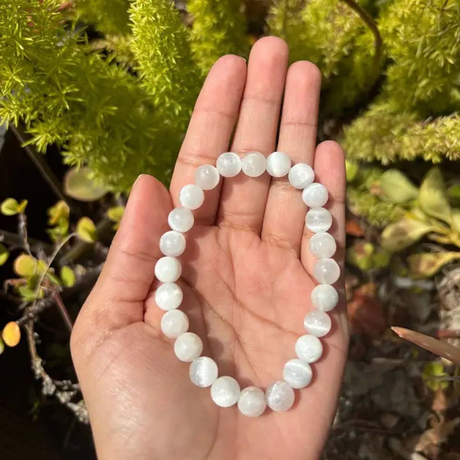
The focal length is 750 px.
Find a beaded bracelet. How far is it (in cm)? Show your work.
Location: (319, 293)
Edge pixels: (245, 414), (254, 151)
Size in pixels = √((254 - 245)² + (414 - 151)²) = 263 px
Physical size ≈ 8.2 cm
Depth = focal length × physical size / size in pixels = 750 × 8.2 / 263 = 23.4 cm
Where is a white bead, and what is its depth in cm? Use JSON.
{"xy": [280, 396], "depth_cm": 22.5}
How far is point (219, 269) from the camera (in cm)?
24.1
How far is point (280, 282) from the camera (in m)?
0.24
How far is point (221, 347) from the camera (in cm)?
23.6
